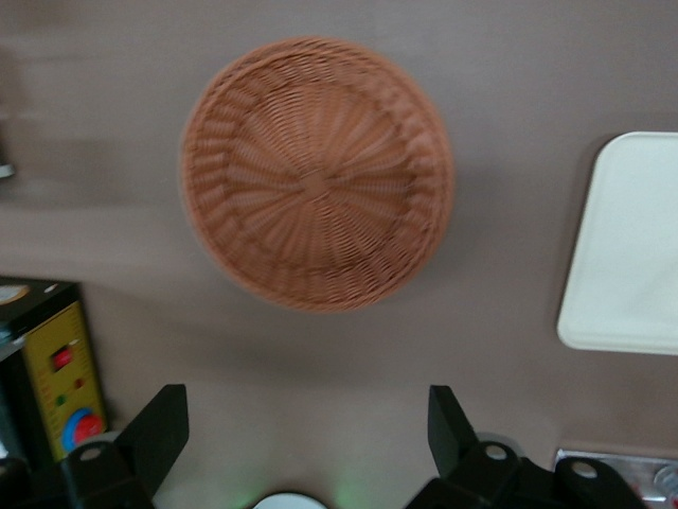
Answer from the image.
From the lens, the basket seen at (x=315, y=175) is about 479 millimetres away.
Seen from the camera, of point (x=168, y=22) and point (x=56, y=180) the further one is point (x=56, y=180).
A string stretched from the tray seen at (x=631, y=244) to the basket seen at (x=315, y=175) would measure 378 millimetres.
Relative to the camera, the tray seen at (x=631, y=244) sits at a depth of 476 millimetres.
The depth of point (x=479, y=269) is 507 millimetres.
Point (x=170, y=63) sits 458 millimetres from the camera.
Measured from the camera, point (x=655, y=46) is 407 millimetres away.
